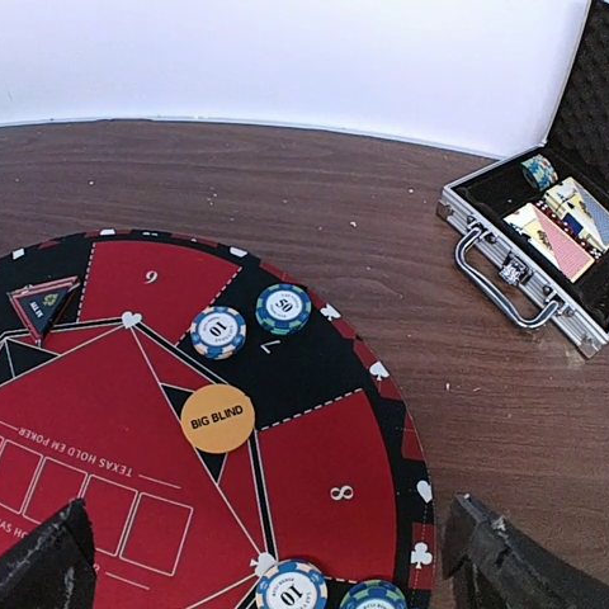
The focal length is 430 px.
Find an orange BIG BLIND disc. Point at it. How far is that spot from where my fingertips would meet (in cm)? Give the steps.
Where the fingertips would meet: pixel (271, 531), depth ≈ 9.2 cm
Orange BIG BLIND disc: pixel (217, 419), depth ≈ 27.2 cm
Forward = object depth − fingertip depth = 27.2 − 9.2 = 18.0 cm
Right of the fingertips ≈ -3.2 cm
Down from the fingertips ≈ 2.2 cm
Distance = √(forward² + right² + down²) = √(18.0² + (-3.2)² + 2.2²) = 18.4 cm
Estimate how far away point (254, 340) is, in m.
0.312
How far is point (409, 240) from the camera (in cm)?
37.6
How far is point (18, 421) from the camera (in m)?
0.270
